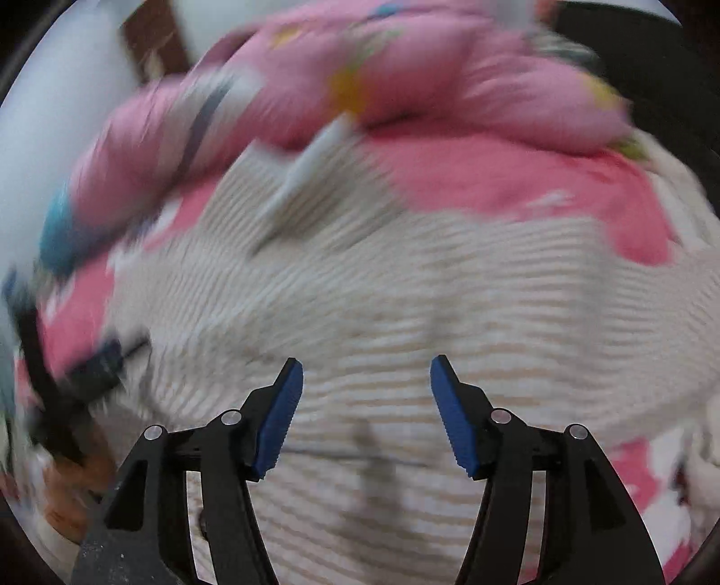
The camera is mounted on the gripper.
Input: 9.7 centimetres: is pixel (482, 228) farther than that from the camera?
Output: Yes
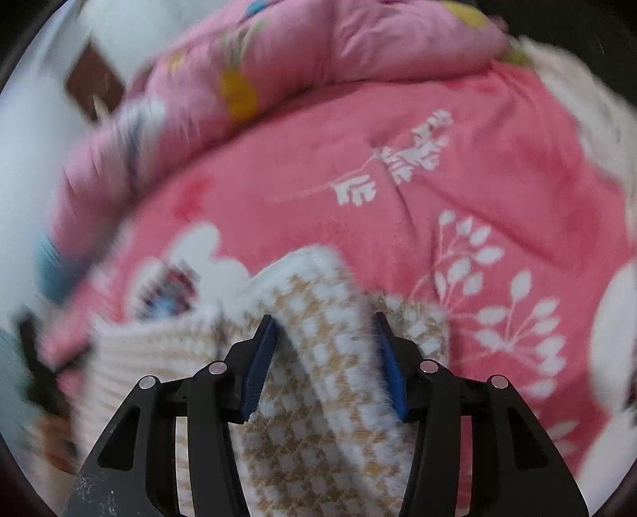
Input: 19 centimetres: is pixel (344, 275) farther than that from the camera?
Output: No
